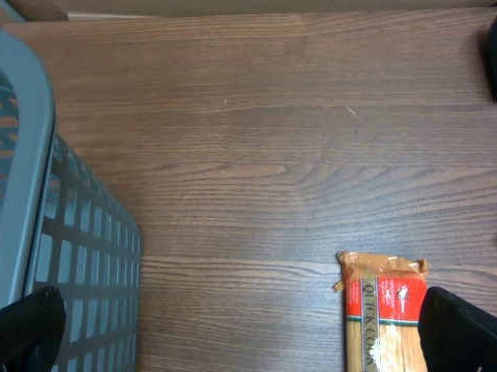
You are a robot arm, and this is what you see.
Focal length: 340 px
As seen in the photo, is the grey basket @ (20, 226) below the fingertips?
no

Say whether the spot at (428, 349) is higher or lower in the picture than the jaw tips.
lower

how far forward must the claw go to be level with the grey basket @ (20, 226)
0.055 meters

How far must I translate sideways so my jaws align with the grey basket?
left: 0.096 meters

